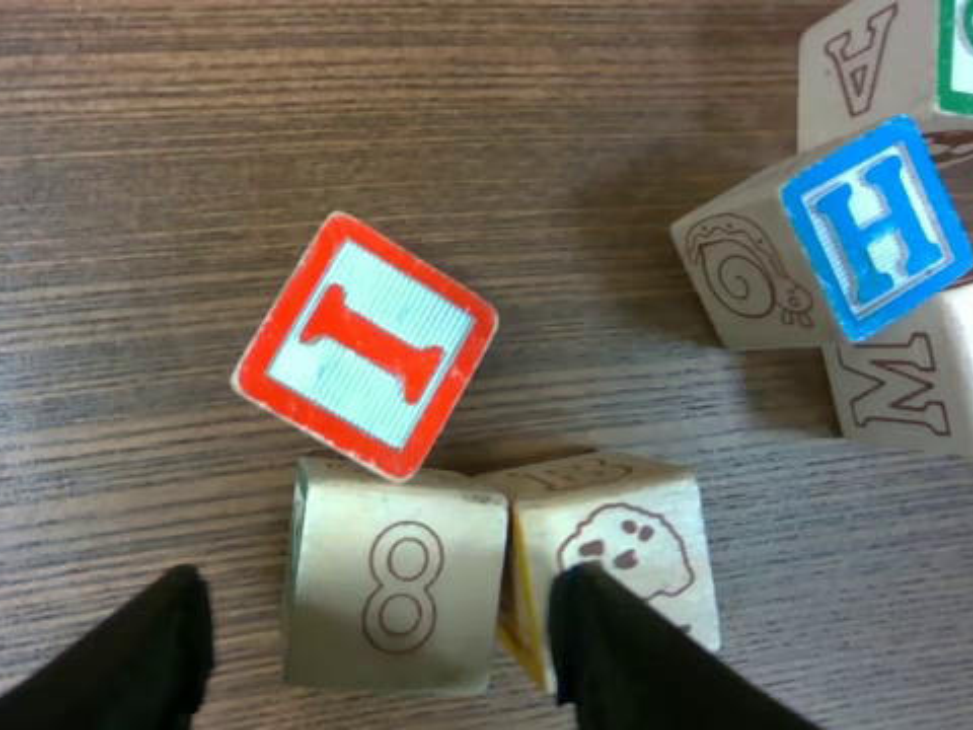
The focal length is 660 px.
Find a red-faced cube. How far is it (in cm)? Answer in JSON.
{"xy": [373, 337], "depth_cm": 9.5}
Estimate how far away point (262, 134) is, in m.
0.12
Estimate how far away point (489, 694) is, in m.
0.13
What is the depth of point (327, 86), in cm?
12.6
